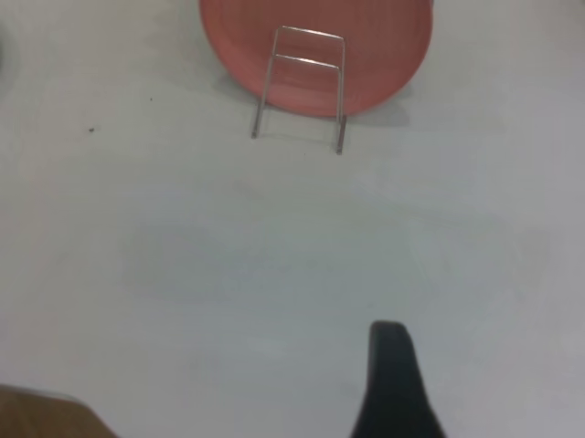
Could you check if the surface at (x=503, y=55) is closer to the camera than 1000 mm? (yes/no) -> yes
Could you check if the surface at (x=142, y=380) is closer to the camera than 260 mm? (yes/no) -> no
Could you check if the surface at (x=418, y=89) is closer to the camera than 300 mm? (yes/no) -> no
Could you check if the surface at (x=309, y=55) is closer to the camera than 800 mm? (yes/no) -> yes
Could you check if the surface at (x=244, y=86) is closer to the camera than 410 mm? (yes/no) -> no
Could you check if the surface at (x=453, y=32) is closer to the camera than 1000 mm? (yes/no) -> yes
